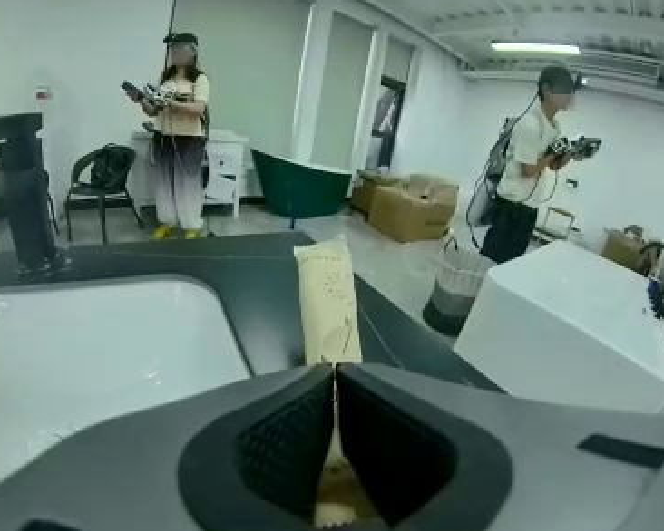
Query: Pick the nearer of the surface at <461, 44> and the surface at <289, 341>.
Result: Of the surface at <461, 44> and the surface at <289, 341>, the shallower in depth is the surface at <289, 341>.
Query: Estimate how far from the lens the packet at <325, 301> is.
Result: The packet at <325, 301> appears at a camera distance of 0.16 m.
Query: Is the surface at <287, 42> farther from the camera than the surface at <468, 38>? Reply YES or NO.
Result: NO
